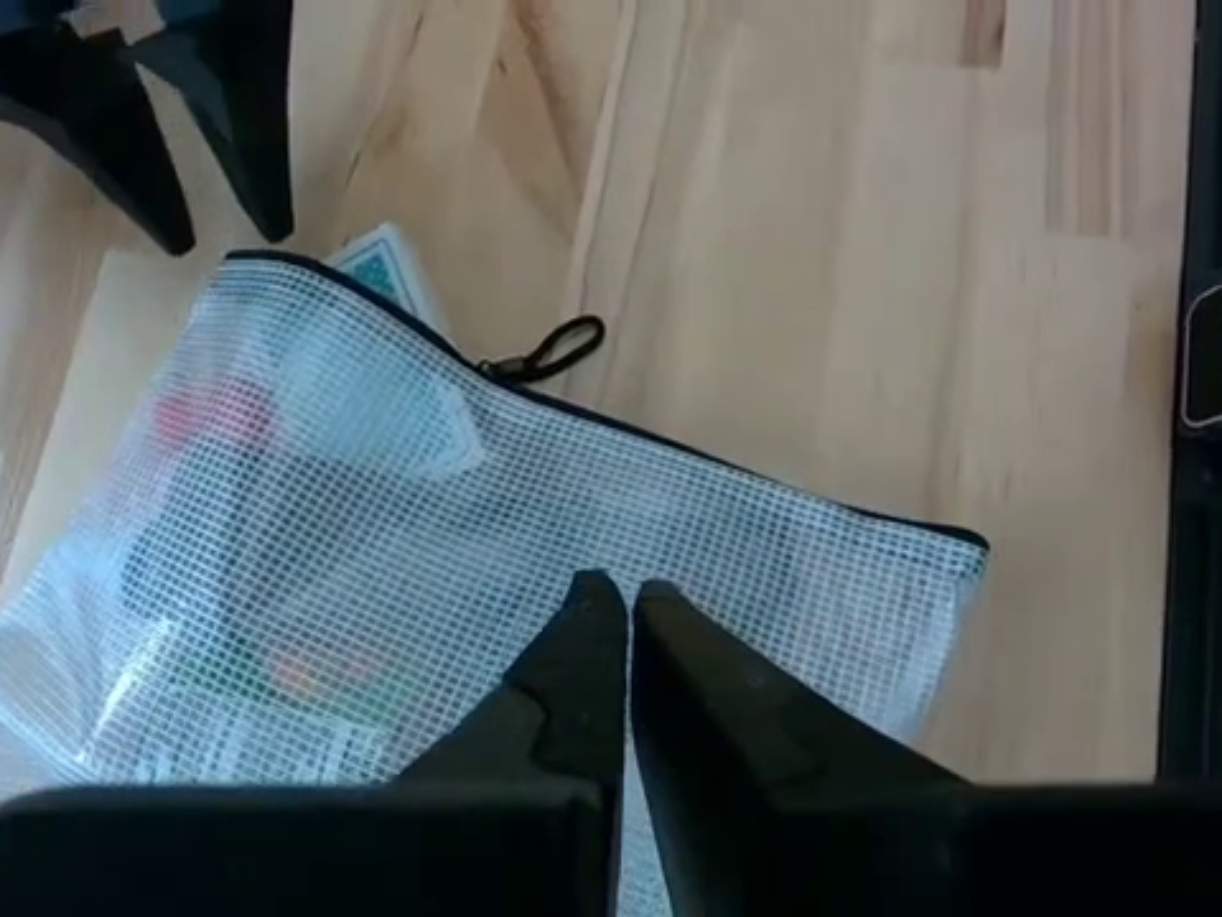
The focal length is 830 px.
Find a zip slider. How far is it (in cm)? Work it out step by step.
Pixel: (523, 370)
Edge pixels: (494, 380), (604, 327)
Apparent size = sqrt((604 - 494)^2 + (380 - 327)^2) = 122 px
Physical size: about 4.2 cm
Depth = focal length * physical size / apparent size = 830 * 4.2 / 122 = 28.6 cm
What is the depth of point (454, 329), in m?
0.29
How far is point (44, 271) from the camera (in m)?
0.32
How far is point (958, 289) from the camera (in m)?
0.27
